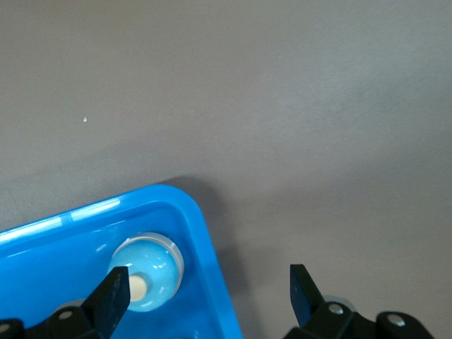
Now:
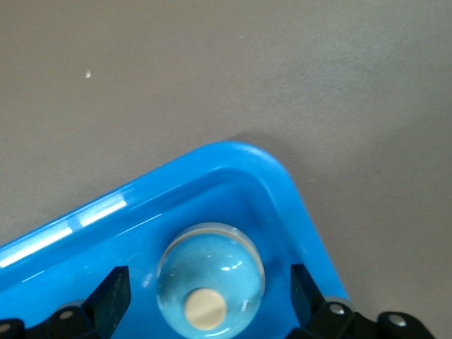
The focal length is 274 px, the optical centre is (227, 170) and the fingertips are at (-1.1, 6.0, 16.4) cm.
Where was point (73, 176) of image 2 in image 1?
[63, 187]
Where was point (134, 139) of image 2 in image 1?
[111, 168]
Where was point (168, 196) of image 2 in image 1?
[129, 211]
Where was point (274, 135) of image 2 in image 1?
[205, 180]
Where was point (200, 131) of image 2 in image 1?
[156, 170]
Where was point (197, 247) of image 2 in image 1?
[140, 249]
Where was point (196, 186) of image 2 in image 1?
[146, 208]
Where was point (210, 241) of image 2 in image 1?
[149, 246]
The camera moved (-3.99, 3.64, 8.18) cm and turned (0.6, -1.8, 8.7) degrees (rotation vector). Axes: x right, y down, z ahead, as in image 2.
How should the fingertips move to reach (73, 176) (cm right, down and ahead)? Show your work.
In image 1: (63, 187)
Lens distortion: small
Corrected for the turn = (63, 187) rotated by (-0.6, 1.8, -8.7) degrees = (79, 213)
Disparity in y = 213 - 176 = 37 px
Pixels from centre = 213 - 170 = 43 px
Depth = (focal length * move down - pixels from centre * move ahead) / disparity = (274 * 3.64 - 43 * 8.18) / 37 = (997.36 - 351.74) / 37 = 645.62 / 37 = 17.4 cm
Right of the camera = (x - centre x) * depth / focal length = (73 - 227) * 17.4 / 274 = -9.8 cm
Down from the camera = (y - centre y) * depth / focal length = (176 - 170) * 17.4 / 274 = 0.4 cm
Offset = (right, down, depth) - fingertips = (-9.8, 0.4, 17.4) - (-1.1, 6.0, 16.4) = (-8.7, -5.6, 1.0) cm
Between the fingers? no
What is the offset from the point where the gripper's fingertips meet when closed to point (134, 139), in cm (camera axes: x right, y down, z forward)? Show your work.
In image 1: (111, 168)
Lens distortion: small
Corrected for the turn = (111, 168) rotated by (-0.6, 1.8, -8.7) degrees = (122, 188)
Disparity in y = 188 - 139 = 49 px
Pixels from centre = 188 - 170 = 18 px
Depth = (focal length * move down - pixels from centre * move ahead) / disparity = (274 * 3.64 - 18 * 8.18) / 49 = (997.36 - 147.24) / 49 = 850.12 / 49 = 17.3 cm
Right of the camera = (x - centre x) * depth / focal length = (134 - 227) * 17.3 / 274 = -5.9 cm
Down from the camera = (y - centre y) * depth / focal length = (139 - 170) * 17.3 / 274 = -2.0 cm
Offset = (right, down, depth) - fingertips = (-5.9, -2.0, 17.3) - (-1.1, 6.0, 16.4) = (-4.8, -8.0, 0.9) cm
Between the fingers? no
